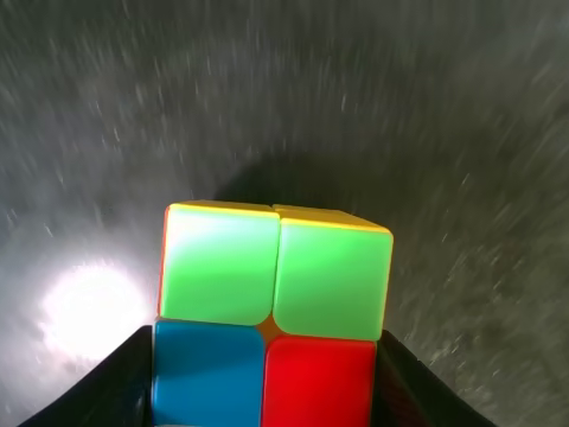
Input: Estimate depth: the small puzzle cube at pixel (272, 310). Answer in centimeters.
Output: 7.8 cm
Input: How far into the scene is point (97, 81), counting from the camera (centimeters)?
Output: 12.7 cm
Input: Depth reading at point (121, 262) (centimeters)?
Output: 13.3 cm
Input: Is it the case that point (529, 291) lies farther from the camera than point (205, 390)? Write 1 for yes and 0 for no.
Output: 1
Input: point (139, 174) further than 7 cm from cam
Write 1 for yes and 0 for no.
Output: 1
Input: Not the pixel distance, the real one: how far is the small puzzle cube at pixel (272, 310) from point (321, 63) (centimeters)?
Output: 9.0 cm
